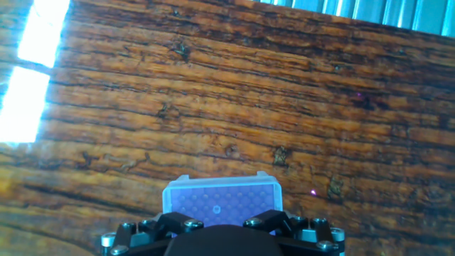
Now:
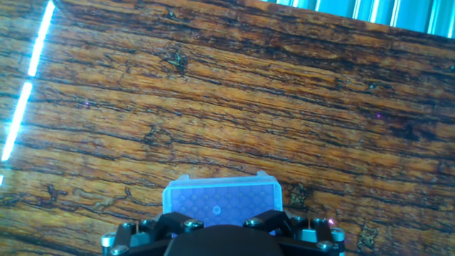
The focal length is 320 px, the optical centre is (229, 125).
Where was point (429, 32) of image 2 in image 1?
[382, 23]
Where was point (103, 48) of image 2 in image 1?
[122, 41]
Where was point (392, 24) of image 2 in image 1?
[353, 17]
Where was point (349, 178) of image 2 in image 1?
[320, 141]
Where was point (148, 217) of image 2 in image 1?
[164, 175]
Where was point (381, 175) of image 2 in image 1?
[345, 138]
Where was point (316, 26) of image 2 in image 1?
[292, 20]
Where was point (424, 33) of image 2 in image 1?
[379, 23]
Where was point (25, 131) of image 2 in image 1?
[62, 109]
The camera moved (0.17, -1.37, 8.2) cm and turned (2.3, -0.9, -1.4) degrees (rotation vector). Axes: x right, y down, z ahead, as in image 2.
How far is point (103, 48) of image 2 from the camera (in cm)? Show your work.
In image 1: (122, 41)
Lens distortion: small
With the camera's turn undone = (122, 41) rotated by (-2.3, 0.9, 1.4) degrees = (130, 52)
Shift in x = 130 - 103 = 27 px
Pixels from centre = 130 - 229 = -99 px
Depth = (focal length × move right - pixels from centre × move ahead) / shift = (320 × 0.17 - (-99) × 8.2) / 27 = (54.4 - (-811.8)) / 27 = 866.2 / 27 = 32.1 cm
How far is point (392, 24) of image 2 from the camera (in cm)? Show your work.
In image 1: (353, 17)
Lens distortion: small
With the camera's turn undone = (353, 17) rotated by (-2.3, 0.9, 1.4) degrees = (360, 34)
Shift in x = 360 - 392 = -32 px
Pixels from centre = 360 - 229 = 131 px
Depth = (focal length × move right - pixels from centre × move ahead) / shift = (320 × 0.17 - 131 × 8.2) / (-32) = (54.4 - 1074.2) / (-32) = -1019.8 / (-32) = 31.9 cm
